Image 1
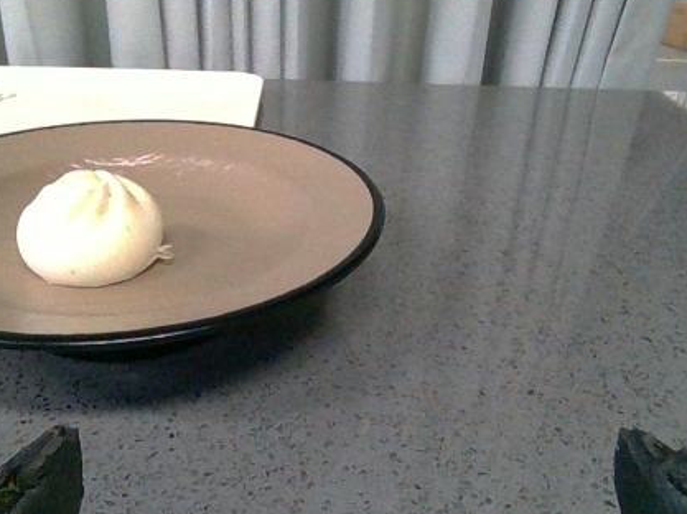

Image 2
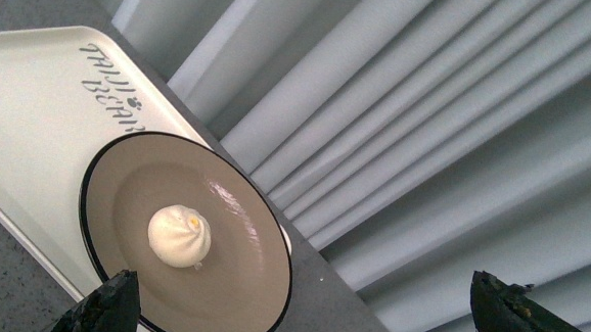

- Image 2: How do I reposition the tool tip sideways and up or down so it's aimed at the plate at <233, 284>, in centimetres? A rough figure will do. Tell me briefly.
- You'd go 4 cm left and 19 cm down.
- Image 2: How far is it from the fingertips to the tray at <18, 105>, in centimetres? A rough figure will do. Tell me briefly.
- I'd put it at 37 cm.
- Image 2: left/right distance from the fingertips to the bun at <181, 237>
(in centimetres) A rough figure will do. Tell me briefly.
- For the bun at <181, 237>: 7 cm left.
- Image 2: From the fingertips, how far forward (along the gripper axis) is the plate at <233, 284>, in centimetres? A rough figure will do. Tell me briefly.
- The plate at <233, 284>: 20 cm.
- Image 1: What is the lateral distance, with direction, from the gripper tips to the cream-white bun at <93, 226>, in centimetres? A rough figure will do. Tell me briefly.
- Best guess: 8 cm left.
